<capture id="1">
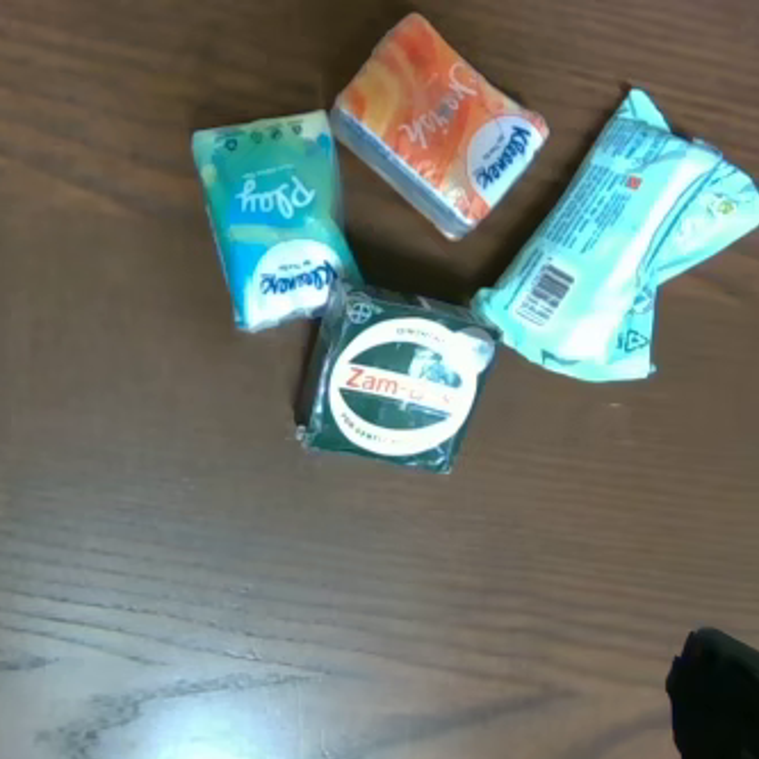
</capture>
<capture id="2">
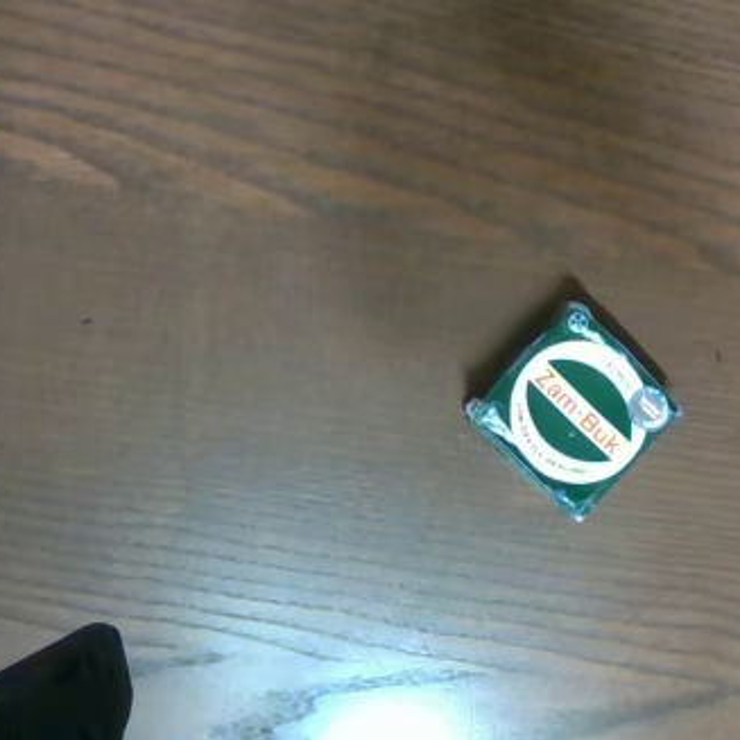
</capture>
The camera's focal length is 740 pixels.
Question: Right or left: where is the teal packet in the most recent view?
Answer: Right

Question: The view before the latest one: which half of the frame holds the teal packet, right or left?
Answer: Right

